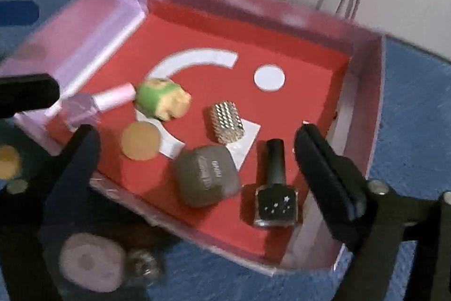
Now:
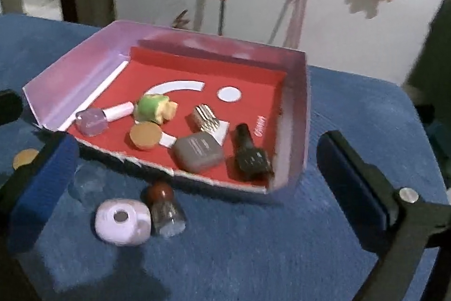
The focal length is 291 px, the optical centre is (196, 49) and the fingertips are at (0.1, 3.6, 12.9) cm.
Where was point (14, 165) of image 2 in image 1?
out of view
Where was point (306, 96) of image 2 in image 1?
[377, 103]
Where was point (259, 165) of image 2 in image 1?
[283, 216]
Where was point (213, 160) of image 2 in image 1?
[222, 194]
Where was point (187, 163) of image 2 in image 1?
[185, 196]
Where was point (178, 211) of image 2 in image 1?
[155, 270]
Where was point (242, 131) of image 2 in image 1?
[273, 151]
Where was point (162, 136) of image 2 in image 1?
[164, 142]
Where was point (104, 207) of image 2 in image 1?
[69, 245]
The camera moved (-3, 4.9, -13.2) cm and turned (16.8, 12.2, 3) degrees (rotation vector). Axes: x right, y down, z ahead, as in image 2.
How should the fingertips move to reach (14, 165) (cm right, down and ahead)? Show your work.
Same point in image 1: out of view, so can't triangulate
Depth ~ 25.9 cm
Right of the camera ~ -20.3 cm
Down from the camera ~ 12.9 cm
From the fingertips = (right, down, depth) - fingertips = (-20.3, 12.9, 25.9) - (0.1, 3.6, 12.9) = (-20.4, 9.3, 13.0) cm
Between the fingers? no
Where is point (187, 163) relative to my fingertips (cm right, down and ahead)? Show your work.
Same point in image 1: (185, 196)
Lens distortion: large, but it has little effect on this depth
With the camera's turn undone = (185, 196) rotated by (-16.8, -12.2, -3) degrees = (123, 337)
Disparity in y = 337 - 163 = 174 px
Pixels from centre = 337 - 49 = 288 px
Depth = (focal length * move down - pixels from centre * move ahead) / disparity = (291 * 4.9 - 288 * (-13.2)) / 174 = (1425.9 - (-3801.6)) / 174 = 5227.5 / 174 = 30.0 cm
Right of the camera ~ -1.0 cm
Down from the camera ~ 12.5 cm
From the fingertips = (right, down, depth) - fingertips = (-1.0, 12.5, 30.0) - (0.1, 3.6, 12.9) = (-1.1, 8.9, 17.1) cm
Between the fingers? no
